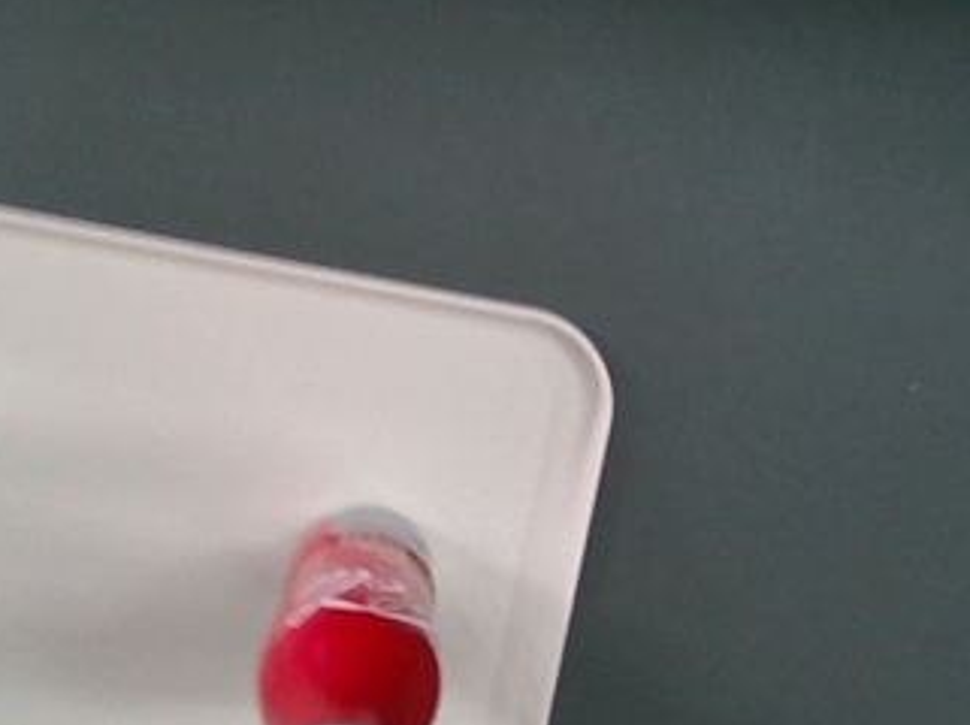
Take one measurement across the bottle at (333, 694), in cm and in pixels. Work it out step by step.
Physical size ≈ 4.6 cm
Edges: (261, 694), (436, 694)
Size in pixels = 436 - 261 = 175 px
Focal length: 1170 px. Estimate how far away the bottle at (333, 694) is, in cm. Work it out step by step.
Depth = focal length · physical size / size in pixels = 1170 · 4.6 / 175 = 30.8 cm
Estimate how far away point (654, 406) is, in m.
0.414
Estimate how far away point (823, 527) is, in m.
0.424
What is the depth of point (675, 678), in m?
0.428
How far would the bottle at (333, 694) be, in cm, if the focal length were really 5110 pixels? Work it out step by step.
Depth = focal length · physical size / size in pixels = 5110 · 4.6 / 175 = 134.3 cm
